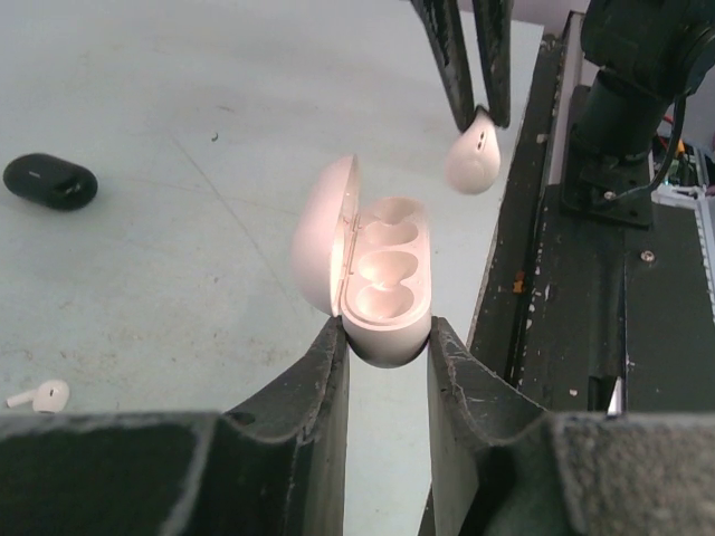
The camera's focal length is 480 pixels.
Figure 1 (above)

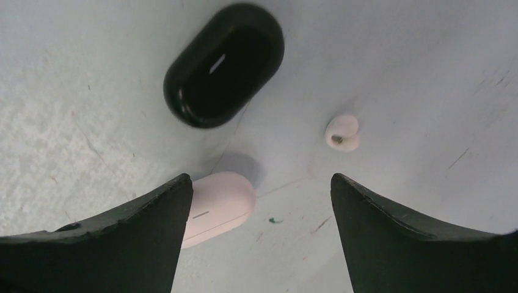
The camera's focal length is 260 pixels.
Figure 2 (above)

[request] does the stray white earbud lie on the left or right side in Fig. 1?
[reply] Left.
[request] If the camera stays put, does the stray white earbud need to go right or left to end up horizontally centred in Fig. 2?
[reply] Left.
